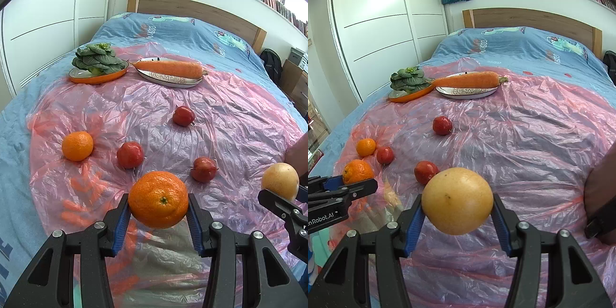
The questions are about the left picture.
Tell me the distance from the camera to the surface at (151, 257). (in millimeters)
The surface at (151, 257) sits about 121 mm away.
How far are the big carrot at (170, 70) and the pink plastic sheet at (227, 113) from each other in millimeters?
My estimate is 180 mm.
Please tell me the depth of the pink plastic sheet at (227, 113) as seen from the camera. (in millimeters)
Around 268 mm.
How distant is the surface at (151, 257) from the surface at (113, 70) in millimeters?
Roughly 399 mm.
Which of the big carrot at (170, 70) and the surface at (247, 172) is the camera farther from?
Probably the big carrot at (170, 70).
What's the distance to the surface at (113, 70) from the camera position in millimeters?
Estimated at 329 mm.
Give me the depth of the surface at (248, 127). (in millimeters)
Around 251 mm.
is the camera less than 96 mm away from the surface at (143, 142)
Nope.
